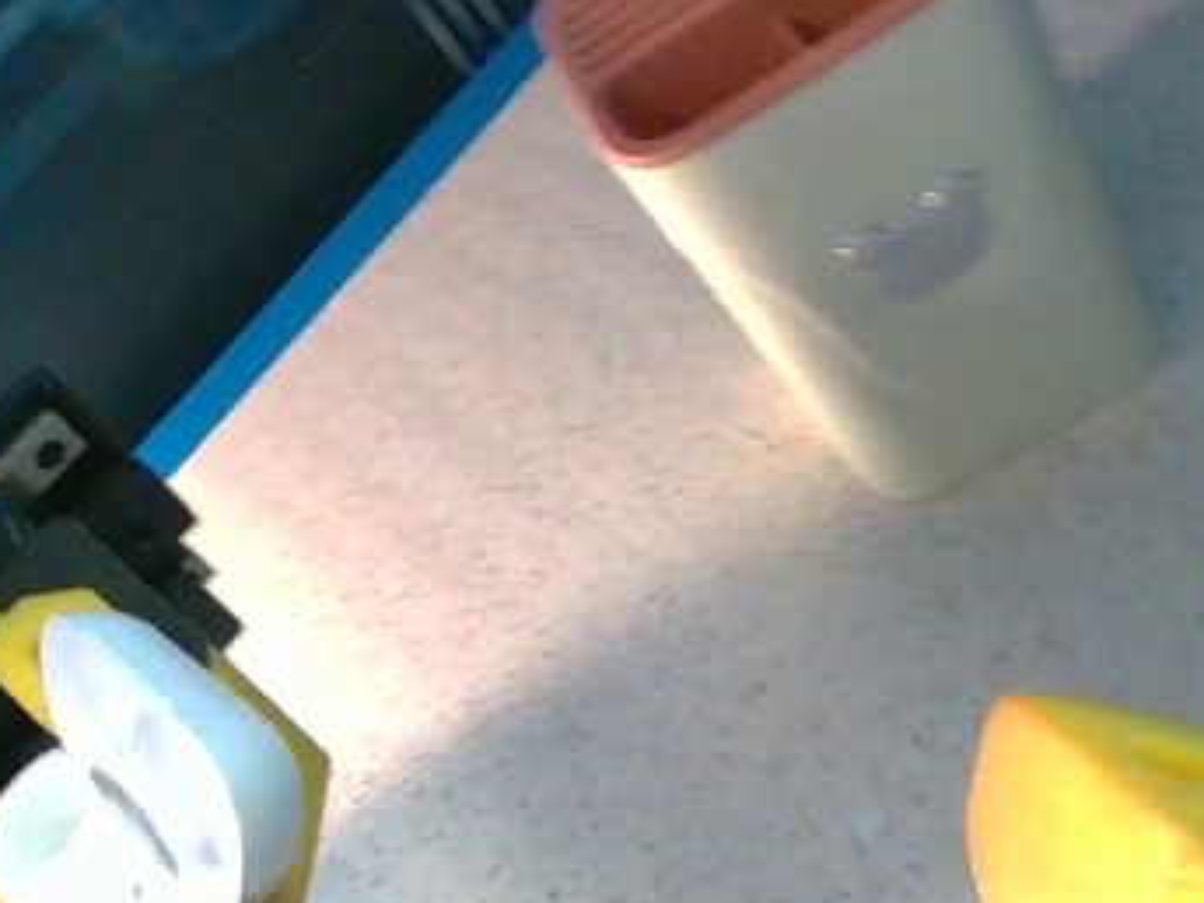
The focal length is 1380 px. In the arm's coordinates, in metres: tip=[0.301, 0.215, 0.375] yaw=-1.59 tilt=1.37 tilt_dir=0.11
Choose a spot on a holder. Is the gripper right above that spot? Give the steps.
Holder: pixel (859, 180)
Spot straight below the gripper: below the picture
Offset right in the picture ≈ 0.023 m
Offset up in the picture ≈ 0.279 m
Picture right, in the arm's axes = (cos(yaw), sin(yaw)) = (cos(-1.59), sin(-1.59)) = (-0.019, -1.000)
Picture up, in the arm's axes = (-sin(yaw), cos(yaw)) = (1.000, -0.019)
Move = offset right × picture right + offset up × picture up = 0.023 × (-0.019, -1.000) + 0.279 × (1.000, -0.019) = (0.279, -0.028) m
Goal = tip + move = (0.301, 0.215) + (0.279, -0.028) = (0.580, 0.187) m
Distance to move = √(0.279² + (-0.028)²) = 0.280 m
Lined up (within 0.02 m)? 0.280 ≥ 0.02, so no
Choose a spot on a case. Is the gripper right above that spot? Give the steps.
Case: pixel (138, 848)
Spot straight below the gripper: below the picture
Offset right in the picture ≈ -0.078 m
Offset up in the picture ≈ 0.038 m
Picture right, in the arm's axes = (cos(yaw), sin(yaw)) = (cos(-1.59), sin(-1.59)) = (-0.019, -1.000)
Picture up, in the arm's axes = (-sin(yaw), cos(yaw)) = (1.000, -0.019)
Move = offset right × picture right + offset up × picture up = -0.078 × (-0.019, -1.000) + 0.038 × (1.000, -0.019) = (0.039, 0.077) m
Goal = tip + move = (0.301, 0.215) + (0.039, 0.077) = (0.340, 0.292) m
Distance to move = √(0.039² + 0.077²) = 0.086 m
Lined up (within 0.02 m)? 0.086 ≥ 0.02, so no
